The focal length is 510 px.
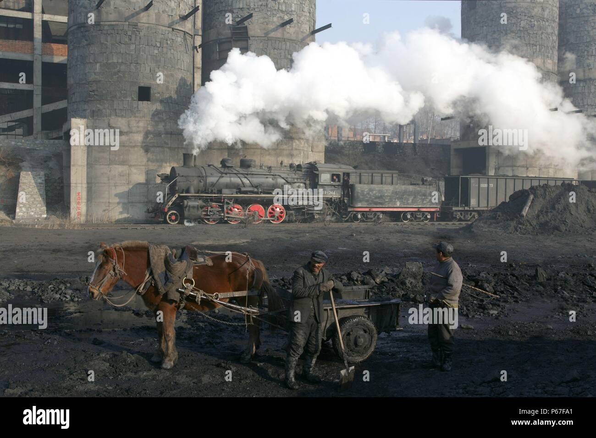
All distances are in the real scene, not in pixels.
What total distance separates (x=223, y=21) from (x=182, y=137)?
1141 cm

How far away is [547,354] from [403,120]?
77.7 ft

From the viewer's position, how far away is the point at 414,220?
109 ft

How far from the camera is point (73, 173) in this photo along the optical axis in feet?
102

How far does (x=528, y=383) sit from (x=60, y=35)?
45465 mm

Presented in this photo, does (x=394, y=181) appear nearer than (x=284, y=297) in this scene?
No

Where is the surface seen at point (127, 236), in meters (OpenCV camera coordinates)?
(-6.73, 0.70, 19.97)

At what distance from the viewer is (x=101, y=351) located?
306 inches

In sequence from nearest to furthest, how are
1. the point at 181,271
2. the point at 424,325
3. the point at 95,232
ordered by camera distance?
the point at 181,271
the point at 424,325
the point at 95,232

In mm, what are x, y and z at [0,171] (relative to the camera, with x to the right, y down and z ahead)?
(-18048, -2908, 30781)

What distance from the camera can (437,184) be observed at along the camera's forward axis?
35781 mm

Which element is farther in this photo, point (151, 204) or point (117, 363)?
point (151, 204)

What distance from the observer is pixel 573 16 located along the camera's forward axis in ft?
173

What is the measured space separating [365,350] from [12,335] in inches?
233

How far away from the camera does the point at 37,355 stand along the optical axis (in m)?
7.53

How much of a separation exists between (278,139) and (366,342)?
30.6 meters

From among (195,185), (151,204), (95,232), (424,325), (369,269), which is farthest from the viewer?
(151,204)

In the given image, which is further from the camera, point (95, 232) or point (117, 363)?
point (95, 232)

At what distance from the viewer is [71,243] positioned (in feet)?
61.1

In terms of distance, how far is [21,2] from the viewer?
1507 inches

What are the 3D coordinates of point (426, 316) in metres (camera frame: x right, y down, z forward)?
(2.62, 1.98, 10.33)

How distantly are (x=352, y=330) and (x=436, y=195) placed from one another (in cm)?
2772
